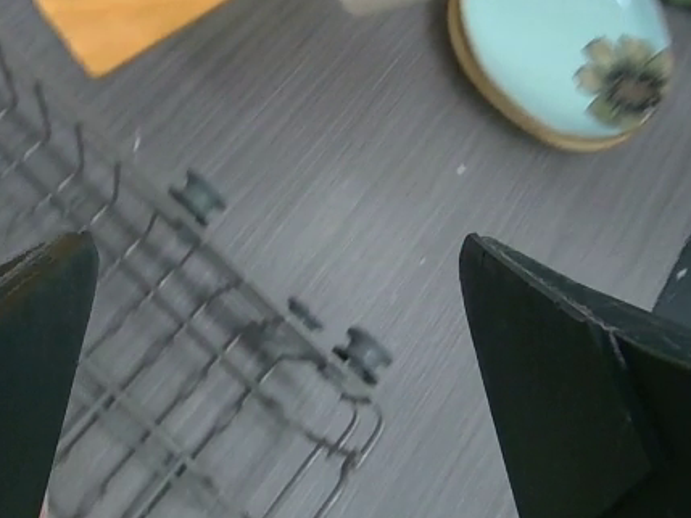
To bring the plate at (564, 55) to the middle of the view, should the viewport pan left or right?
right
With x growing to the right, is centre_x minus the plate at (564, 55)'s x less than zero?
yes
